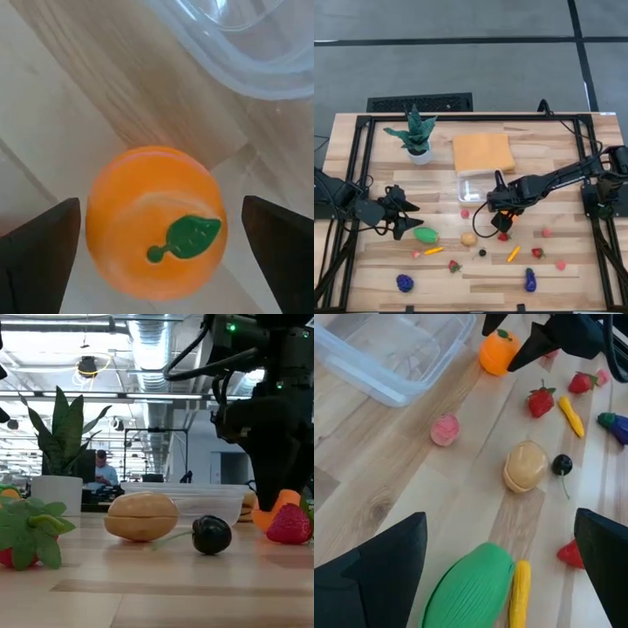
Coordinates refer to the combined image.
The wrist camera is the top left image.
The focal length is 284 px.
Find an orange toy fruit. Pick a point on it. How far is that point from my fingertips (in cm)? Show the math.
Where the fingertips would meet: at (163, 207), depth ~ 10.9 cm
Orange toy fruit: at (154, 221), depth ~ 8.7 cm
Forward = object depth - fingertip depth = 8.7 - 10.9 = -2.2 cm
Right of the fingertips ~ -0.5 cm
Down from the fingertips ~ 0.1 cm
Straight-line distance = sqrt(forward**2 + right**2 + down**2) = sqrt((-2.2)**2 + (-0.5)**2 + 0.1**2) = 2.3 cm
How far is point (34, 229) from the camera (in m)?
0.077
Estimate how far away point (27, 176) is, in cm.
13.5
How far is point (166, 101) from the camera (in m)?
0.122
